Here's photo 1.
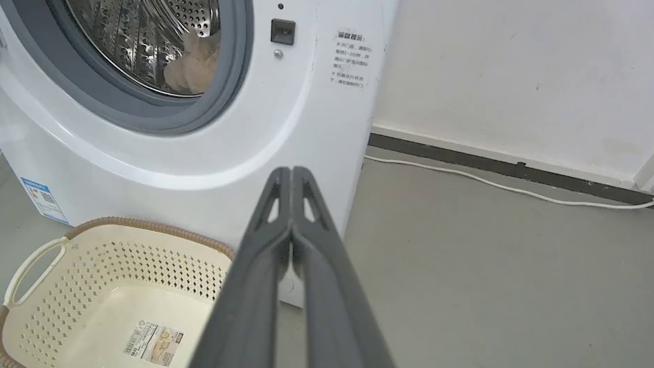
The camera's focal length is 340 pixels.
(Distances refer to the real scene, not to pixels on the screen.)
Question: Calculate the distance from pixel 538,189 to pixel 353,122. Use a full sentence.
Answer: Measured point to point, pixel 538,189 and pixel 353,122 are 30.8 in apart.

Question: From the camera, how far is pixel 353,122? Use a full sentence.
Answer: Pixel 353,122 lies at roughly 12.9 in from the camera.

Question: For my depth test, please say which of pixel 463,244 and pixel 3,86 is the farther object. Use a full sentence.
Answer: Ranking pixel 463,244 and pixel 3,86 by depth, the farther comes out as pixel 463,244.

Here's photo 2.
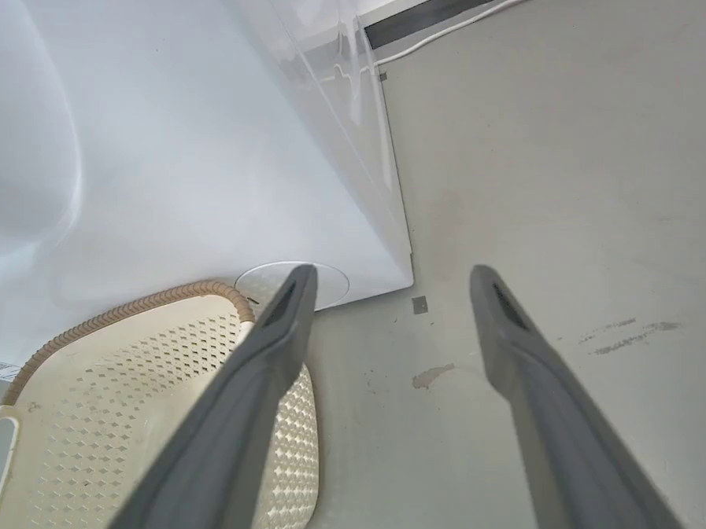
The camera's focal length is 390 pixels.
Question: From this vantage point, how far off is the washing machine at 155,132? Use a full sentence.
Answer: The washing machine at 155,132 appears at a camera distance of 8.9 in.

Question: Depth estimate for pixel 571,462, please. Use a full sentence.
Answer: The scene depth at pixel 571,462 is 2.3 in.

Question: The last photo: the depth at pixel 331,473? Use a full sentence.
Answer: In camera coordinates, pixel 331,473 has a depth of 15.4 in.

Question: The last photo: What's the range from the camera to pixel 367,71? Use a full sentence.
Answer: Along the camera's viewing axis, pixel 367,71 is 21.9 in out.

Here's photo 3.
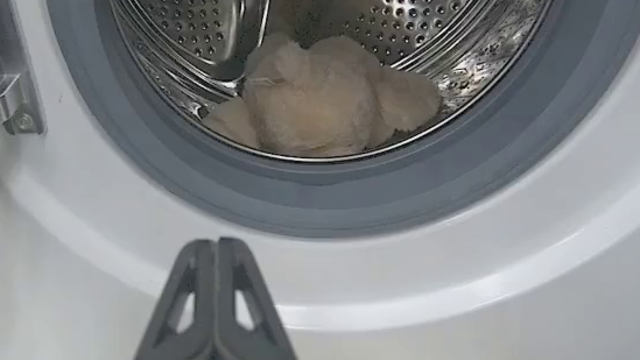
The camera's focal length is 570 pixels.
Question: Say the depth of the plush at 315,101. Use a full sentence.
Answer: Looking through the camera, the plush at 315,101 is about 22.6 in away.

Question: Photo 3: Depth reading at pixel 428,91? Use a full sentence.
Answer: Judging by eye, pixel 428,91 is 26.7 in from the camera.

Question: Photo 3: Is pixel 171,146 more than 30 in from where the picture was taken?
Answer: No

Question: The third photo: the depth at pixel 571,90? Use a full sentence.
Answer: Judging by eye, pixel 571,90 is 14.6 in from the camera.

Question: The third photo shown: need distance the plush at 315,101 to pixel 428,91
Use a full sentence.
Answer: The direct distance between the plush at 315,101 and pixel 428,91 works out to 6.5 in.

